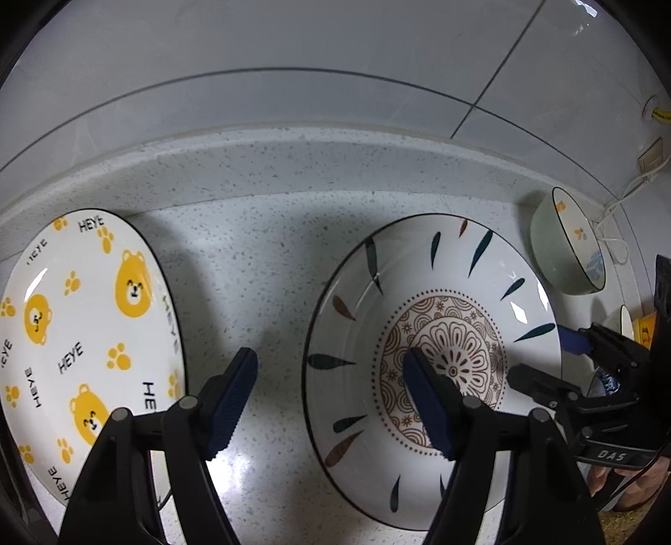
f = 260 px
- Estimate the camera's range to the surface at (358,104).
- That's 11.6 cm.
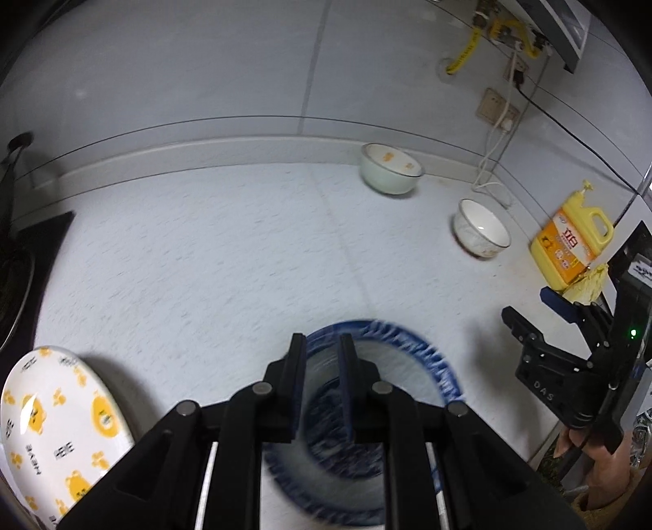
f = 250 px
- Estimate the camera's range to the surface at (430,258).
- That's 33.7 cm.
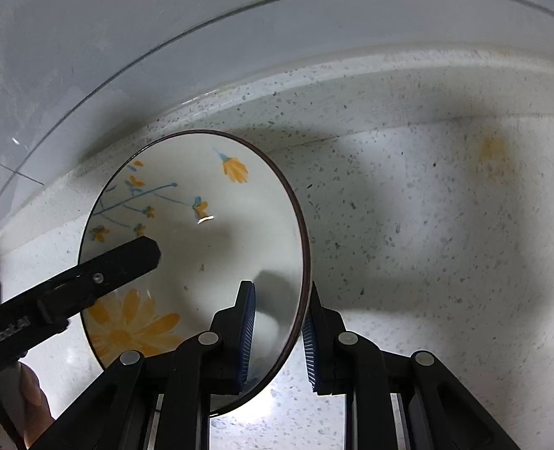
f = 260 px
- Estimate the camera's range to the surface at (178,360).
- That's 6.3 cm.
